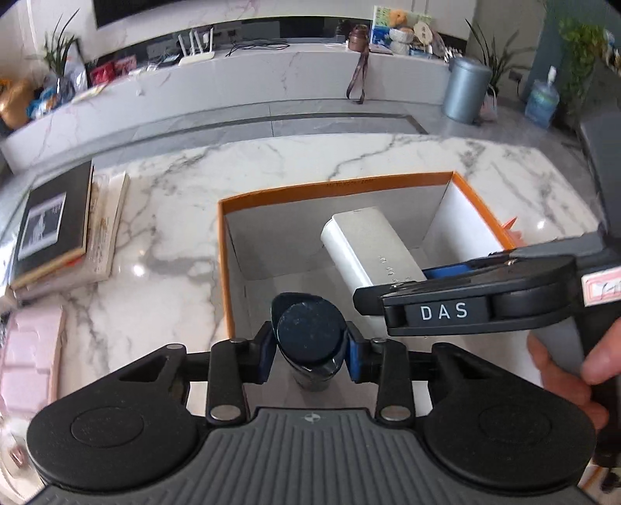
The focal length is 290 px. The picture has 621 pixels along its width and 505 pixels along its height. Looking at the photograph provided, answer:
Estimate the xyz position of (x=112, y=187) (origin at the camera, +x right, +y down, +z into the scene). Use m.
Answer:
(-0.313, -0.114, 0.369)

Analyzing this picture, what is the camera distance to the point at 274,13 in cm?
120.1

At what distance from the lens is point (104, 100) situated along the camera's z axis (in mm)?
1143

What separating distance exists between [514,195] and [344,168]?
310 millimetres

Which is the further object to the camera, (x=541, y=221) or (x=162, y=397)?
(x=541, y=221)

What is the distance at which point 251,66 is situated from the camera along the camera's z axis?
1249 millimetres

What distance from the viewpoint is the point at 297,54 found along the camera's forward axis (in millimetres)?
1240

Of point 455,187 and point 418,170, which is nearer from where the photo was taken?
point 455,187

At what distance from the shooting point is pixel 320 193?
22.3cm

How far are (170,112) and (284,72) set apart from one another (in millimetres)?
669

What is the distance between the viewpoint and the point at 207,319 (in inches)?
10.55

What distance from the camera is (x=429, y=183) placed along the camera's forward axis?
24.2cm

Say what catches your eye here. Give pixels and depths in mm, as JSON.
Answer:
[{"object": "orange box", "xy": [334, 185], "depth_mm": 221}, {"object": "table", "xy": [311, 163], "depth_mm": 421}, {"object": "dark shampoo bottle", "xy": [309, 334], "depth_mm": 119}]

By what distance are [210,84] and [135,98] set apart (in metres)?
0.45

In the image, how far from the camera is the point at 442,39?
137.4 cm

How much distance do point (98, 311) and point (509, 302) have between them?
1.184 feet

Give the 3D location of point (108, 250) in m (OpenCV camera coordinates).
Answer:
(-0.255, -0.012, 0.301)

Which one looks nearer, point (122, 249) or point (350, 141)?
point (122, 249)
